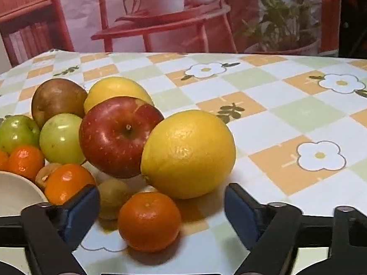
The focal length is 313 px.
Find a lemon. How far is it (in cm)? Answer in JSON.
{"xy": [188, 155], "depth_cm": 18.2}
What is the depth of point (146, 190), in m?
0.225
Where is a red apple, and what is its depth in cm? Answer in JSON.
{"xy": [121, 136], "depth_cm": 21.9}
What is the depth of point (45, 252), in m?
0.067
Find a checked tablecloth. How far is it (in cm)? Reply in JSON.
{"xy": [321, 117], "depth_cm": 26.1}
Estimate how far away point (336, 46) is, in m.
1.131
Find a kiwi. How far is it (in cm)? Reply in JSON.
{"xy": [113, 198], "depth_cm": 19.5}
